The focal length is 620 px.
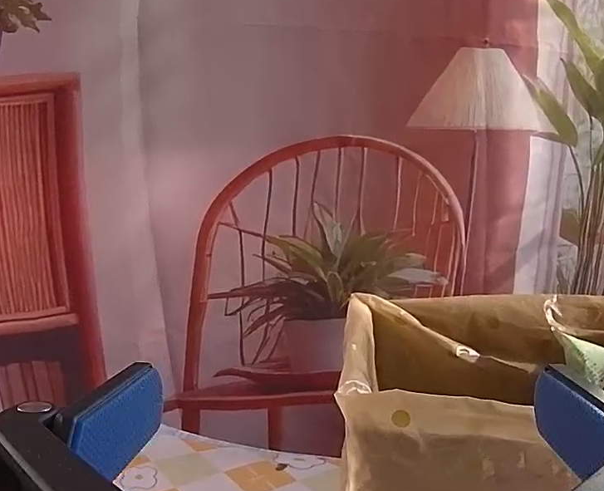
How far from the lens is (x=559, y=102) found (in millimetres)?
909

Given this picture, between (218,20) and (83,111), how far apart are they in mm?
189

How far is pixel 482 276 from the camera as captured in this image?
945mm

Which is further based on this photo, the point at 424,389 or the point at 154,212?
the point at 154,212

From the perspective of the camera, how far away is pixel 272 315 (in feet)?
2.731

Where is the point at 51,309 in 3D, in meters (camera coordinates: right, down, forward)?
(-0.304, 0.078, 0.711)

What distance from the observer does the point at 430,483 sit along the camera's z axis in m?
0.333

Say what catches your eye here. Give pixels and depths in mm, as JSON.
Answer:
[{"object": "checked floral tablecloth", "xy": [225, 486], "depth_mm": 597}]

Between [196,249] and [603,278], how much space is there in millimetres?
745

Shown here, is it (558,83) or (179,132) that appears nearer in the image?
(179,132)

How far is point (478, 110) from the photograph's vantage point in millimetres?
855

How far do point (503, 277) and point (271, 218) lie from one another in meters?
0.411

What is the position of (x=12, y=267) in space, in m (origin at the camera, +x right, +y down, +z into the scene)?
(-0.343, 0.028, 0.681)

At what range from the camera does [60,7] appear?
624 mm

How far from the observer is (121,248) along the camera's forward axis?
73.0 cm

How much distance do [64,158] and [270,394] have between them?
43.0 centimetres

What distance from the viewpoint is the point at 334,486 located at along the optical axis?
60.1 centimetres

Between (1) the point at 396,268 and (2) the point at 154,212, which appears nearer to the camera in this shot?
(2) the point at 154,212
